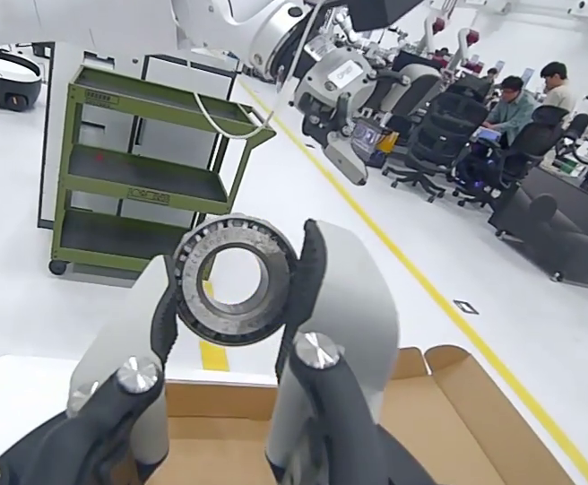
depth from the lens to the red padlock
red padlock not visible
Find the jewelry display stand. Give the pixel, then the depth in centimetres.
not in frame
